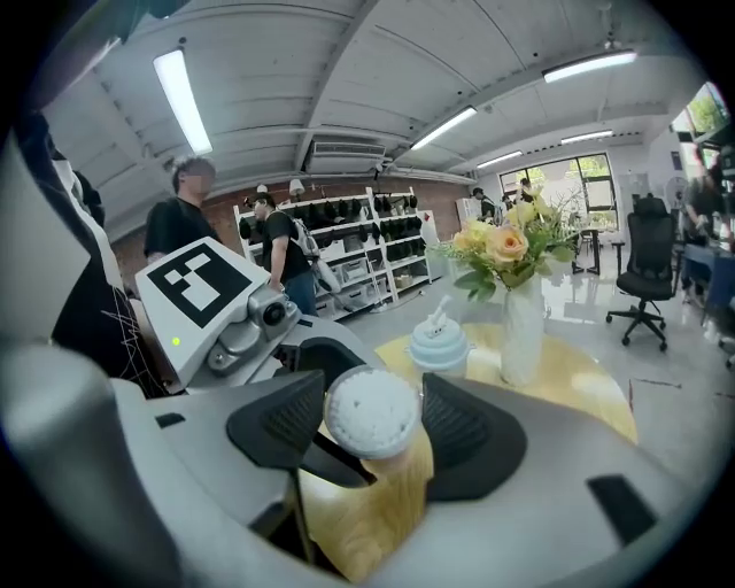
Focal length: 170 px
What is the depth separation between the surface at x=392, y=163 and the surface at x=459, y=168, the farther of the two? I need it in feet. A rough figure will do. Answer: around 3 ft
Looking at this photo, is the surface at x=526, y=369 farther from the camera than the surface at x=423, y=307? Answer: no
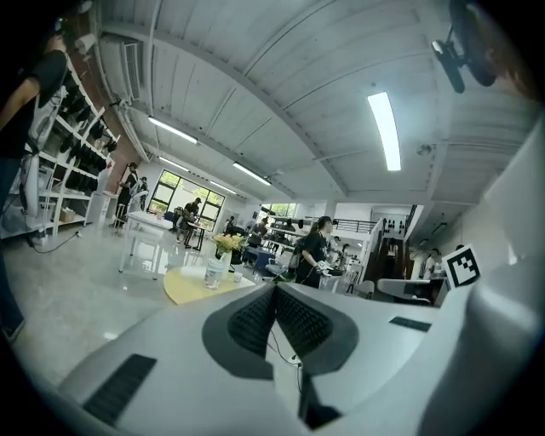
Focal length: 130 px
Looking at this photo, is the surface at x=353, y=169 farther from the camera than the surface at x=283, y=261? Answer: no
